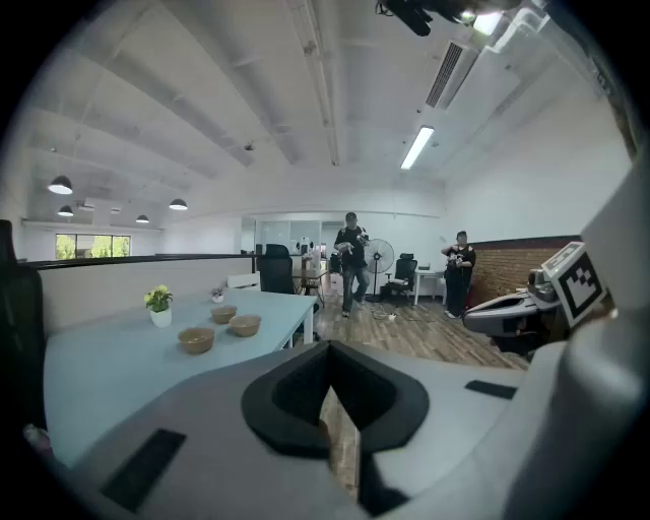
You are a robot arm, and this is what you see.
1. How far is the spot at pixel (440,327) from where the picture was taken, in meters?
1.959
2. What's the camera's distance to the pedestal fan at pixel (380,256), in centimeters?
341.9
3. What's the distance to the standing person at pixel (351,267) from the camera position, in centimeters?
259.5
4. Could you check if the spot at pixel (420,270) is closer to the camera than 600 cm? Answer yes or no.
Yes
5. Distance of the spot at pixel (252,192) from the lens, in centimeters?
390.9
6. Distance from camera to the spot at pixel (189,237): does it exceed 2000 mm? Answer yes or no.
Yes
